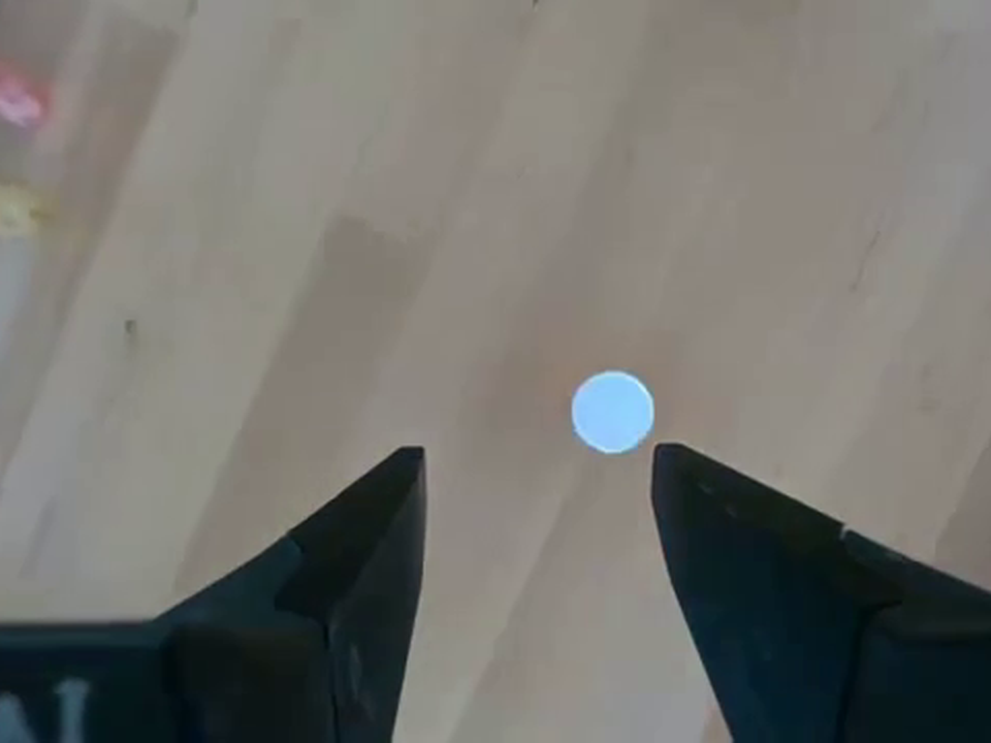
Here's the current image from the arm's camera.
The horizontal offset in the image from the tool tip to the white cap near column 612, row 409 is 1.4 in right.
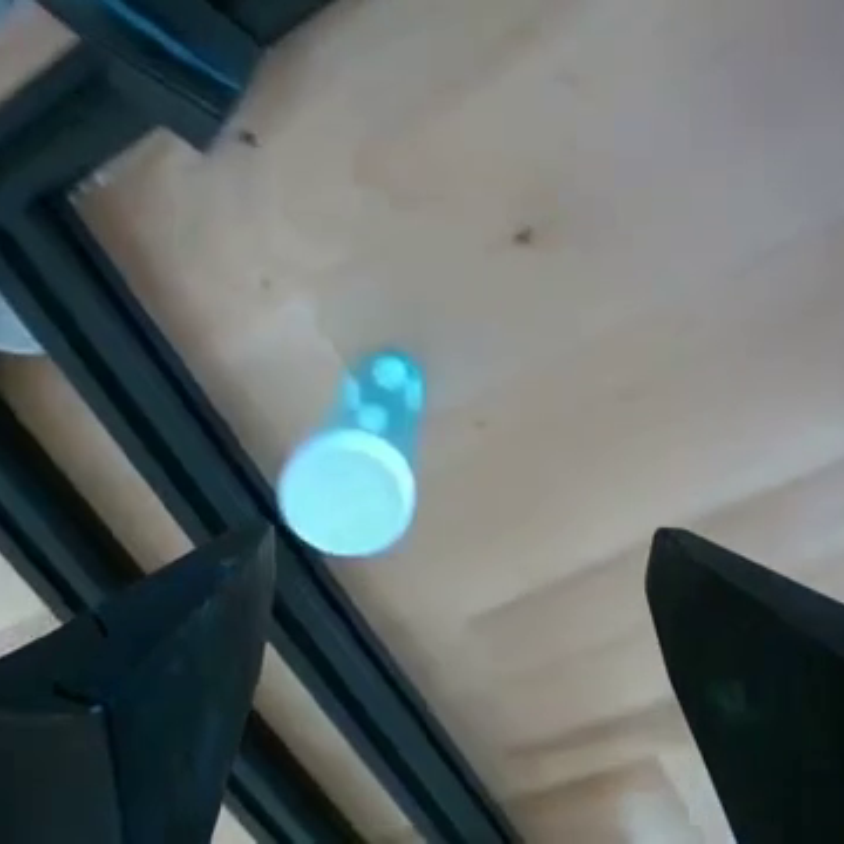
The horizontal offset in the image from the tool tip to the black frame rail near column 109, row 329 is 3.2 in left.
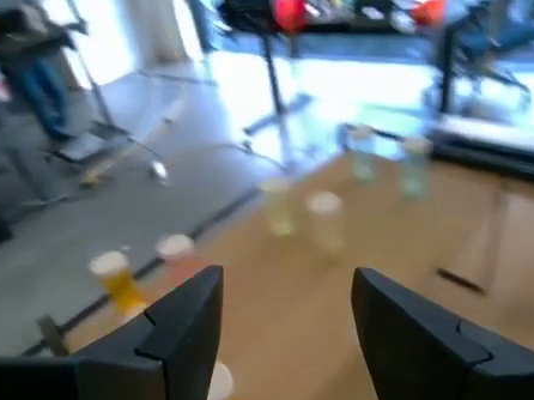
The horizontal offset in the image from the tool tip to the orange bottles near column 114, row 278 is 5.0 in left.
